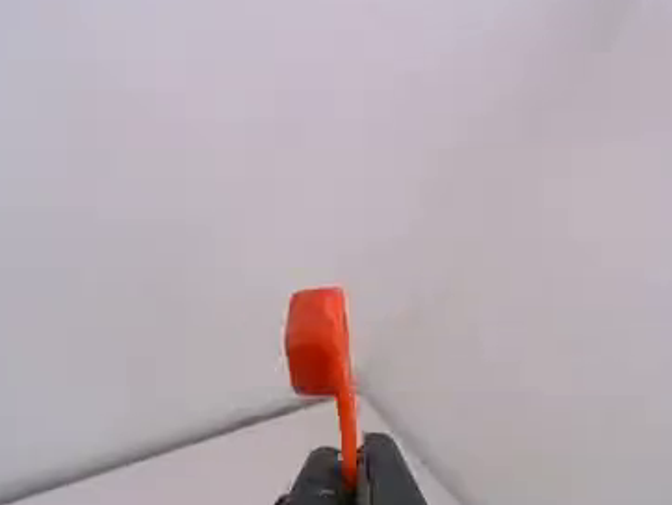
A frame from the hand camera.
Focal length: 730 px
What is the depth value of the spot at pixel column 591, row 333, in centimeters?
The estimated depth of the spot at pixel column 591, row 333 from the camera is 92.2 cm.
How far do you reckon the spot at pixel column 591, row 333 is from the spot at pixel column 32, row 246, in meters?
Measured point to point, the spot at pixel column 591, row 333 and the spot at pixel column 32, row 246 are 0.694 m apart.
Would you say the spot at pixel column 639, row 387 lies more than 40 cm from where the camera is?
Yes
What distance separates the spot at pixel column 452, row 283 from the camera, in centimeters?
From where the picture was taken, the spot at pixel column 452, row 283 is about 103.1 cm away.
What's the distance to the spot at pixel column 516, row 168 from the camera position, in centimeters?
Measured from the camera, the spot at pixel column 516, row 168 is 97.3 cm away.
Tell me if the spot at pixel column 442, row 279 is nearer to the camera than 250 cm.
Yes
